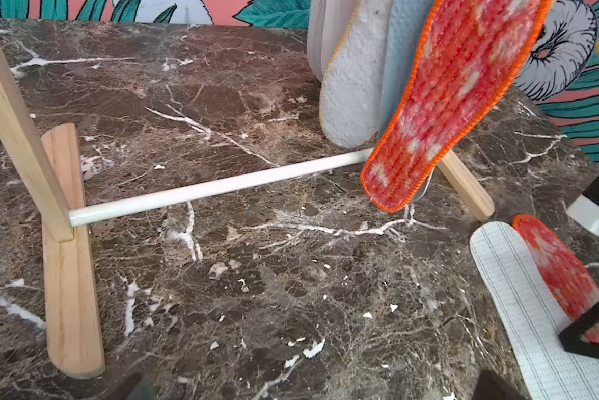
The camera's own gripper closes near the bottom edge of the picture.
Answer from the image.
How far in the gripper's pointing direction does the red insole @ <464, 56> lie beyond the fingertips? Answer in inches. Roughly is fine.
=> 8 inches.
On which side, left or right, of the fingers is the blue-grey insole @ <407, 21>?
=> It's right for the blue-grey insole @ <407, 21>.
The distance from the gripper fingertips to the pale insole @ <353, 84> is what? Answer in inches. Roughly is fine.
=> My estimate: 12 inches.
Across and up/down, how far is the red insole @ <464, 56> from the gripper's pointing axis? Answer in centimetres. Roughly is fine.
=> It's 11 centimetres right and 6 centimetres up.
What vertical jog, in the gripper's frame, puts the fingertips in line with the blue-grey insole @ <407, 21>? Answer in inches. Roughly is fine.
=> It's 3 inches up.
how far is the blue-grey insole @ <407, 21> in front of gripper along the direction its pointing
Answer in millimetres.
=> Close to 246 millimetres.
